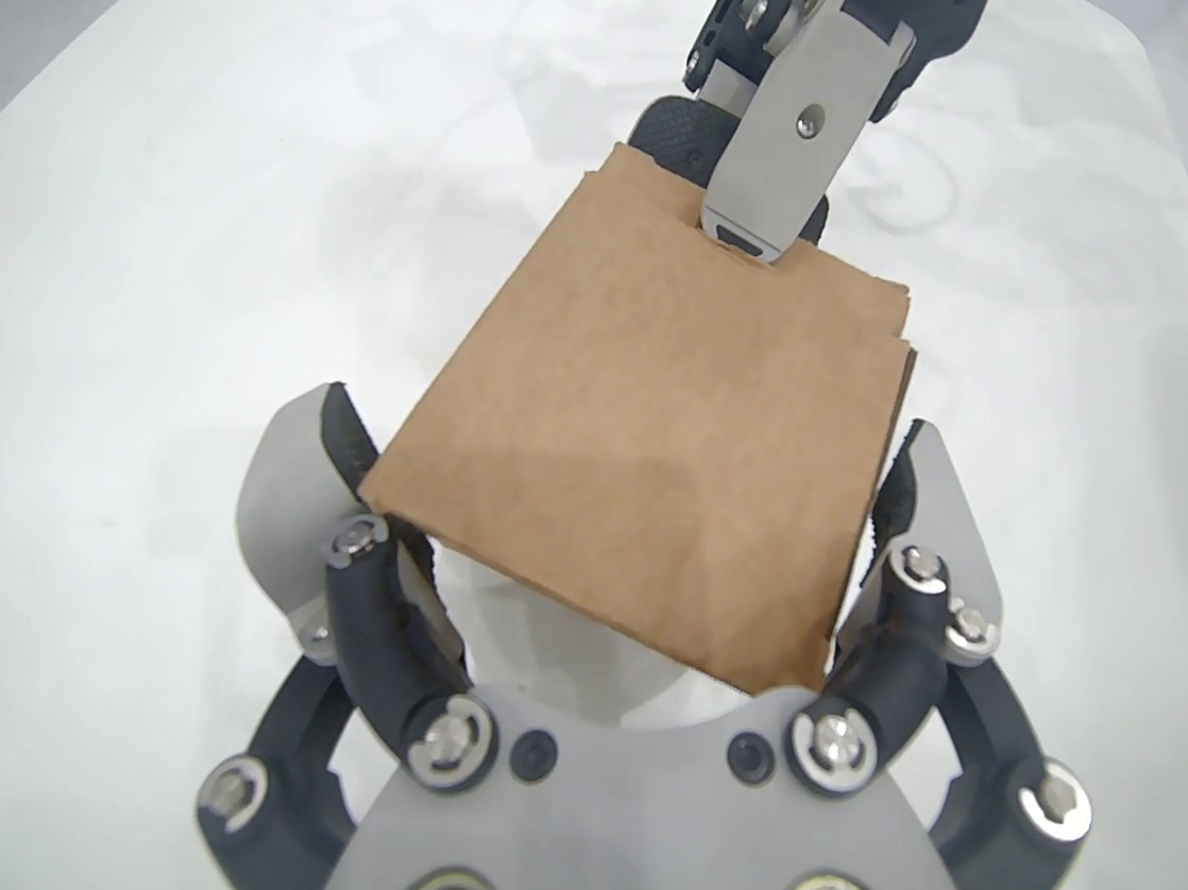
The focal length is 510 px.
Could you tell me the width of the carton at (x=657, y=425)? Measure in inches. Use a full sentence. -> The carton at (x=657, y=425) is roughly 3.2 in across.
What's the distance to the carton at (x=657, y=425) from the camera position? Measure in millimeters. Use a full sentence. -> Seen from the camera, the carton at (x=657, y=425) lies at a depth of 91 mm.
